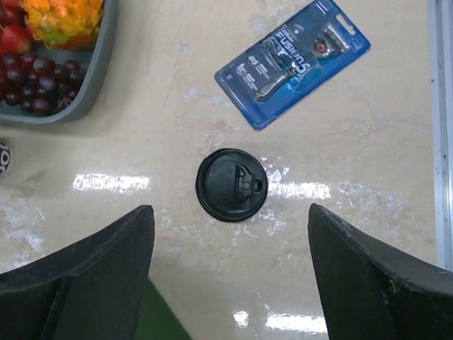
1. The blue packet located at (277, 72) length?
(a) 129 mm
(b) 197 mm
(b)
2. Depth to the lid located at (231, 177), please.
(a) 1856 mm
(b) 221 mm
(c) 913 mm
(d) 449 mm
(d)
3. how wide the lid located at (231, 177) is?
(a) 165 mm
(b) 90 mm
(b)
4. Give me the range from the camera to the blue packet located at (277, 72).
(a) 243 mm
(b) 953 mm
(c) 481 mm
(c)
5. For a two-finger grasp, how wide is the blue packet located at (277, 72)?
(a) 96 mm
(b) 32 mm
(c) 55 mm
(a)
